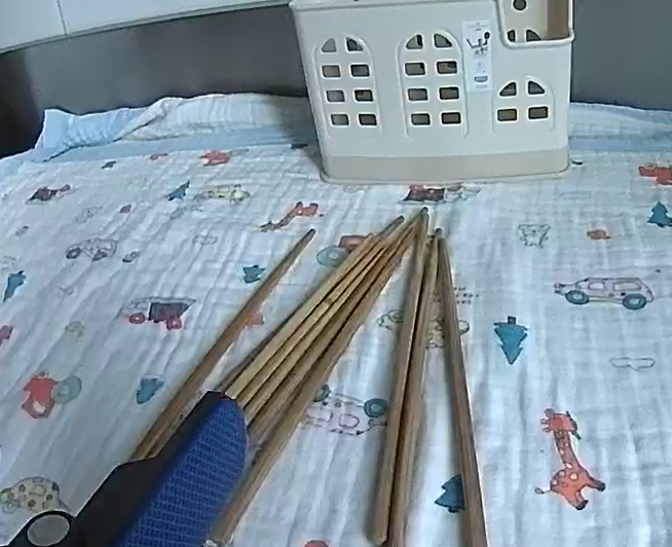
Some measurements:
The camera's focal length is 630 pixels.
The range from the camera to the spot at pixel [552, 461] is 0.259 meters.
Straight-line distance, the spot at pixel [281, 509] to the spot at pixel [569, 171]: 0.325 meters.
Compared with the spot at pixel [281, 509], the spot at pixel [483, 202] is farther from the lens by 0.160 meters.
The spot at pixel [551, 417] lies at roughly 0.277 meters from the camera.
The picture puts the spot at pixel [569, 171] at a depth of 0.447 meters.
Depth-wise, of the spot at pixel [531, 66] and the spot at pixel [648, 104], the nearer is the spot at pixel [531, 66].
